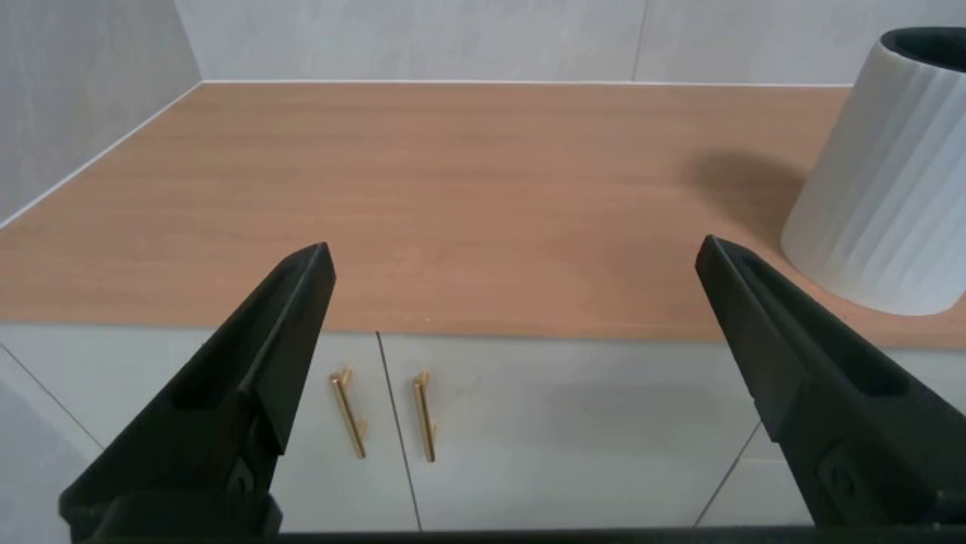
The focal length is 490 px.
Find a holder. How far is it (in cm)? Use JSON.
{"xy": [891, 166], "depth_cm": 38.9}
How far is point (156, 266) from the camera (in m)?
0.50
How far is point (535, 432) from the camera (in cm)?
58.8
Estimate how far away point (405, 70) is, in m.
0.92
